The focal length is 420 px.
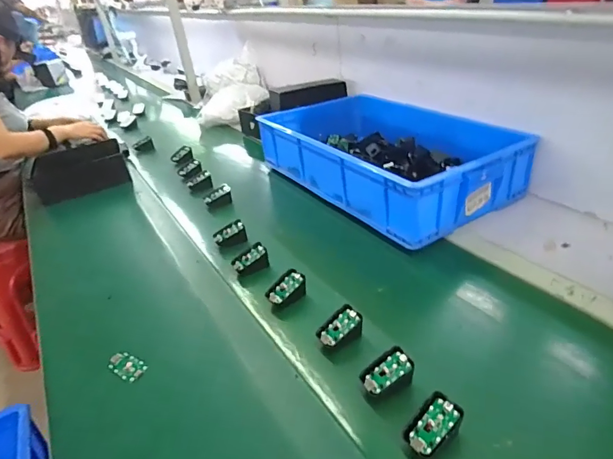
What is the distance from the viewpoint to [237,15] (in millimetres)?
2002

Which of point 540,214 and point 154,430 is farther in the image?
point 540,214

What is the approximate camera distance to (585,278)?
0.67 meters

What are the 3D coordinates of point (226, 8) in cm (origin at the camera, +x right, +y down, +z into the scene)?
(-37.3, -105.3, 196.7)

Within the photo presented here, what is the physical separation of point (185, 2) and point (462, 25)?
1.39 m

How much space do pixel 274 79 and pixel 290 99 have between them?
0.71m

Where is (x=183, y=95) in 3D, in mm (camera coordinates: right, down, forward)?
(-626, -695, 2179)

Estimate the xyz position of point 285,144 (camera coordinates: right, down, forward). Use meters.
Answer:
(-0.054, -0.233, 1.131)

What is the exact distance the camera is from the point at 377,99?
1211 mm

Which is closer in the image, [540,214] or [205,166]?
[540,214]

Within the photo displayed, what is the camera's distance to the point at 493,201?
0.88m

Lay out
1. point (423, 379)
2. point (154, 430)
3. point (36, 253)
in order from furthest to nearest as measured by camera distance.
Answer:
point (36, 253)
point (423, 379)
point (154, 430)

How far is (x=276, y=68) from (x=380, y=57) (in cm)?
77.8

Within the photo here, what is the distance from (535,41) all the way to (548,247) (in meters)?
0.45

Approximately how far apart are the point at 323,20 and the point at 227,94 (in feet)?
1.63

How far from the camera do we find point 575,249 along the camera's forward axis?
0.73 m

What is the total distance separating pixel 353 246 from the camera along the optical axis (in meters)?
1.01

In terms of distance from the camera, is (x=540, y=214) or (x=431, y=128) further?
(x=431, y=128)

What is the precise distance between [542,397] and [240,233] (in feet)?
2.06

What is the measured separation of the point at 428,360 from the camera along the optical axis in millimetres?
837

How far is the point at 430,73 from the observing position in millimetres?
1146

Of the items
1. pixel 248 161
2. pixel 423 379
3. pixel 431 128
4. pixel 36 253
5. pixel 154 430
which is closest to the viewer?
pixel 154 430

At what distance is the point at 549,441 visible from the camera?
25.57 inches
